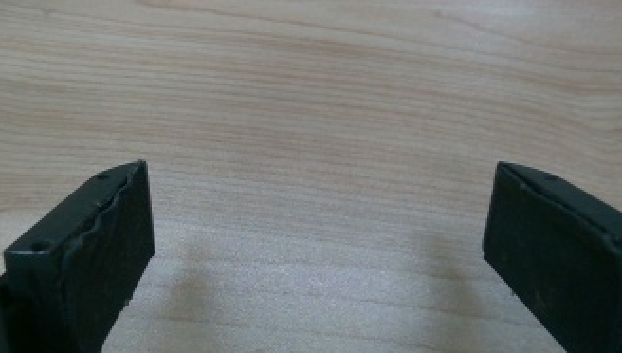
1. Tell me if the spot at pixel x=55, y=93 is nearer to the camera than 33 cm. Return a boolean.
True
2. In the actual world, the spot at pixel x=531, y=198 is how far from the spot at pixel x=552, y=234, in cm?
About 0.8 cm apart.
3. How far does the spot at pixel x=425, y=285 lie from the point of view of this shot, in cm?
Depth: 11.2 cm.
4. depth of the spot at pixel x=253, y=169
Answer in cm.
Roughly 12.6 cm.
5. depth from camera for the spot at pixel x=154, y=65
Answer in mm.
The spot at pixel x=154, y=65 sits about 143 mm away.
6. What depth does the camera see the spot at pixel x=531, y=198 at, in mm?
80 mm.
